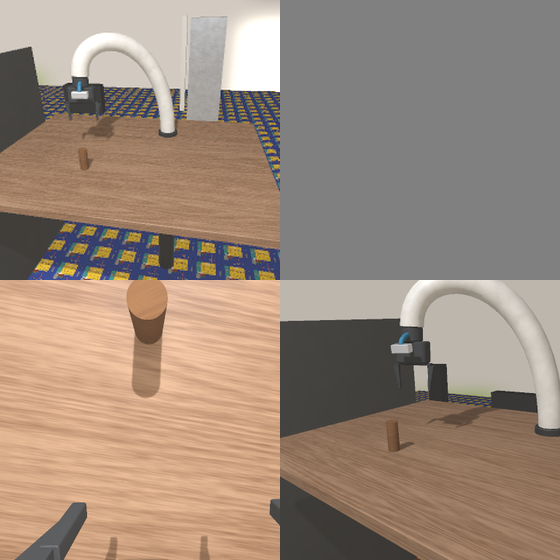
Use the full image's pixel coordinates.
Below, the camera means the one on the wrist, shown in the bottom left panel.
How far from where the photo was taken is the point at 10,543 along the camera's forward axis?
11.30 inches

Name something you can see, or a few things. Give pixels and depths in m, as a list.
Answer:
- cylinder [147,309]: 0.165 m

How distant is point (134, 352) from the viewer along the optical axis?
0.249m

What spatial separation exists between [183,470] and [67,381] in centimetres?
17.8

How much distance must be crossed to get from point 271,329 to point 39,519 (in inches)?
14.47

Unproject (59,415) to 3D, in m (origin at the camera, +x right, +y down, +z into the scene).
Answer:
(-0.096, -0.006, 0.263)

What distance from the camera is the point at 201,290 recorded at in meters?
0.236

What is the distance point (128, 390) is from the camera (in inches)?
10.01

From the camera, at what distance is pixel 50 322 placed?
0.822 ft

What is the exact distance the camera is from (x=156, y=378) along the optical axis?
25.1 centimetres

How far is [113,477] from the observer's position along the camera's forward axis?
268 mm

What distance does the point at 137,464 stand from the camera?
0.265 m

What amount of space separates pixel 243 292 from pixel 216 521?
0.280 metres

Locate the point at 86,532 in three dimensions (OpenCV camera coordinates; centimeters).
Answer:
(-6.8, 14.7, 27.9)
